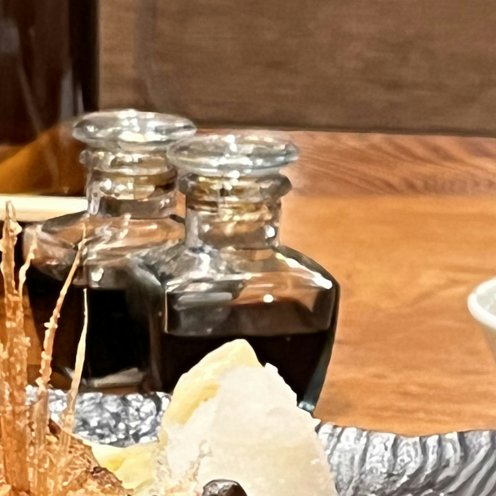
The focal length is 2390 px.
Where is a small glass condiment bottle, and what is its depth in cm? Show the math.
Location: (111, 248)
Endpoints: (87, 387), (136, 111)
Apparent span = sqrt((136 - 87)^2 + (387 - 111)^2) = 280 px
Physical span: about 9.0 cm
Distance from the camera = focal length * physical span / apparent span = 2390 * 9.0 / 280 = 76.8 cm
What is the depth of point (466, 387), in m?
0.794
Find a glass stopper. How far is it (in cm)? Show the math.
Location: (232, 155)
Endpoints: (169, 156), (298, 153)
Apparent span = sqrt((298 - 169)^2 + (156 - 153)^2) = 129 px
Physical span: about 4.0 cm
Distance from the camera = focal length * physical span / apparent span = 2390 * 4.0 / 129 = 74.1 cm
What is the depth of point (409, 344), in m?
0.839
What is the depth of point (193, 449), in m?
0.653
